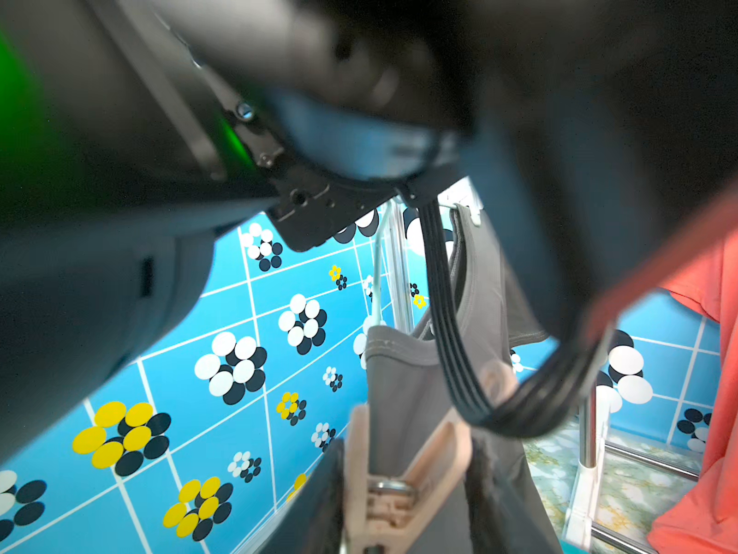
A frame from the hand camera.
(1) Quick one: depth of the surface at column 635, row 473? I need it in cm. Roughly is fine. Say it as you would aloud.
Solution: Forty-six centimetres
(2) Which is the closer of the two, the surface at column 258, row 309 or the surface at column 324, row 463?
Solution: The surface at column 324, row 463
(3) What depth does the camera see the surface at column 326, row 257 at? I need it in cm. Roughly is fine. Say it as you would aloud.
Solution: Sixty-nine centimetres
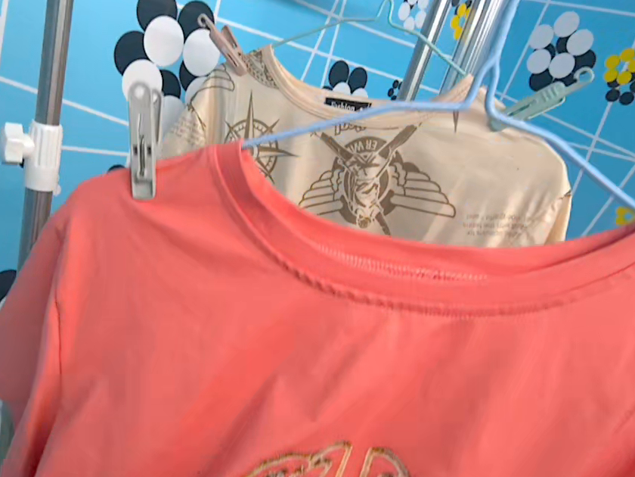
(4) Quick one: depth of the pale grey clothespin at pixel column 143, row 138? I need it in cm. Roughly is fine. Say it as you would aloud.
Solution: Twenty-six centimetres
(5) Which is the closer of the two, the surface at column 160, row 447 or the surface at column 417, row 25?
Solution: The surface at column 160, row 447
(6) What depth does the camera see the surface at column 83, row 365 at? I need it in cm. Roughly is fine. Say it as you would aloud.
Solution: Twenty-six centimetres
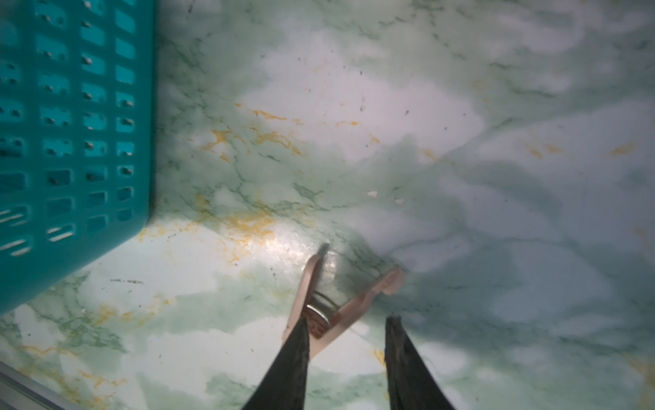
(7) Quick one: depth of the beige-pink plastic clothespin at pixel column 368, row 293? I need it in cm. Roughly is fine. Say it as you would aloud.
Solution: Eleven centimetres
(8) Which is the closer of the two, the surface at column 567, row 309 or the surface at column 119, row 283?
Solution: The surface at column 567, row 309
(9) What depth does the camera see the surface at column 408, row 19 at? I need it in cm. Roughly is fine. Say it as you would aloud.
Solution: Ten centimetres
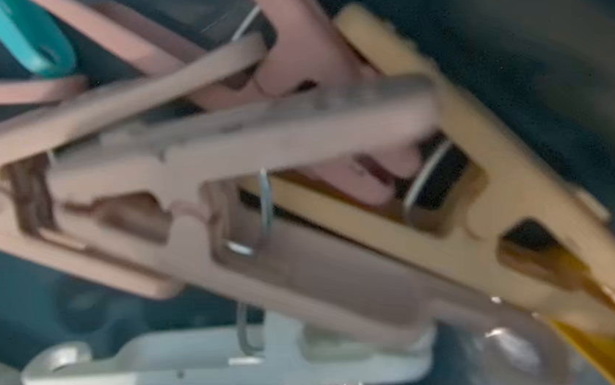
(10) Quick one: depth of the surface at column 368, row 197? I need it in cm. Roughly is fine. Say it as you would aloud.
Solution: Seven centimetres
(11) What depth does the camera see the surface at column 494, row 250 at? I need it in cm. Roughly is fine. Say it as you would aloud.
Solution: Seven centimetres
